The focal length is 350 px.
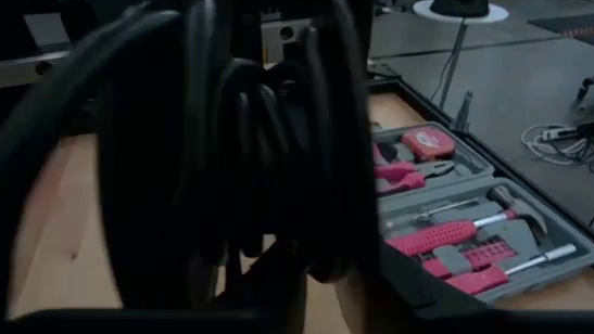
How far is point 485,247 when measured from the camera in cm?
33.4

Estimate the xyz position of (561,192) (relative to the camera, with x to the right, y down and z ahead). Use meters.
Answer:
(1.237, 0.120, 1.653)

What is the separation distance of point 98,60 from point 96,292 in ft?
1.03

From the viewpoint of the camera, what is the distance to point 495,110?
7.554 feet

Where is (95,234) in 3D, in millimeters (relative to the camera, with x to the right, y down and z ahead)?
(-212, 71, 361)

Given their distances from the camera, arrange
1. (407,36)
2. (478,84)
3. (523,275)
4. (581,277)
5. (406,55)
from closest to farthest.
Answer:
(523,275)
(581,277)
(478,84)
(406,55)
(407,36)

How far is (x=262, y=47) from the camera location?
0.502 ft

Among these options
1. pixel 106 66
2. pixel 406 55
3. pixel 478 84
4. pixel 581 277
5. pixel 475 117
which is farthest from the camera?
pixel 406 55

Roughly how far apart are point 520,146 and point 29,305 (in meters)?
2.23

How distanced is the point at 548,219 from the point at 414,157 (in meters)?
0.16

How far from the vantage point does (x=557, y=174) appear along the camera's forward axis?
176.4cm

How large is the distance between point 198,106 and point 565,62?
3719 millimetres

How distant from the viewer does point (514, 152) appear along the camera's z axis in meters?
1.92

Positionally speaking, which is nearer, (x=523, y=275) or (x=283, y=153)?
(x=283, y=153)

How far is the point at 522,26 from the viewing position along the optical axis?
3703 millimetres

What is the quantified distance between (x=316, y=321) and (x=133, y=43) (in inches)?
10.86

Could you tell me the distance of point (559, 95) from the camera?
2.46m

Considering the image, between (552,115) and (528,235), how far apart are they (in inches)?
93.44

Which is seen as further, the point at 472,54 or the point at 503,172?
the point at 472,54

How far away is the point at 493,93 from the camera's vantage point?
2.49 meters

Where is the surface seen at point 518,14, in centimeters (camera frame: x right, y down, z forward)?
(247.6, -170.6, 400.1)

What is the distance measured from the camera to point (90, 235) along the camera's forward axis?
360 millimetres

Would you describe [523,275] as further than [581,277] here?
No
